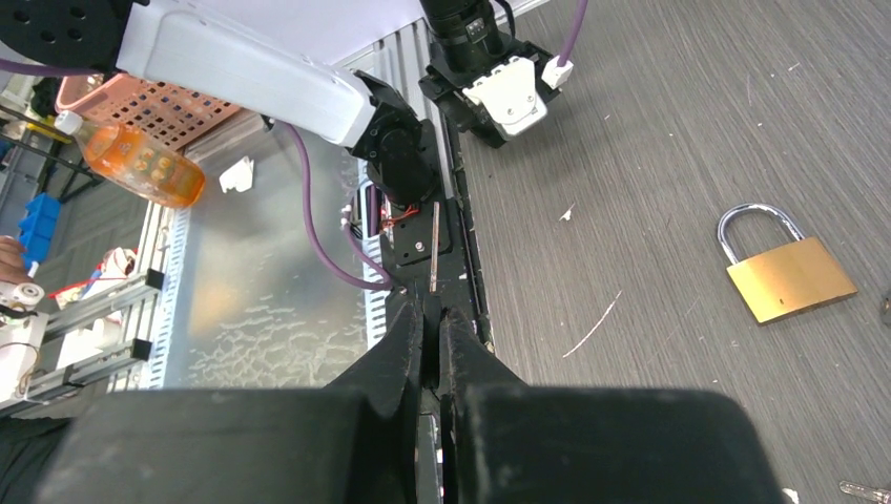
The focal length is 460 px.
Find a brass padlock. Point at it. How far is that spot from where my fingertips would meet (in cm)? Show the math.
Where the fingertips would meet: at (430, 312), depth ~ 14.9 cm
Brass padlock: at (790, 278), depth ~ 34.2 cm
Forward = object depth - fingertip depth = 34.2 - 14.9 = 19.3 cm
Right of the fingertips ~ 26.9 cm
Down from the fingertips ~ -0.2 cm
Distance = sqrt(forward**2 + right**2 + down**2) = sqrt(19.3**2 + 26.9**2 + (-0.2)**2) = 33.1 cm
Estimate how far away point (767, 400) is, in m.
0.332
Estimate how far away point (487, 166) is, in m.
0.533
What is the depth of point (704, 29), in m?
0.476
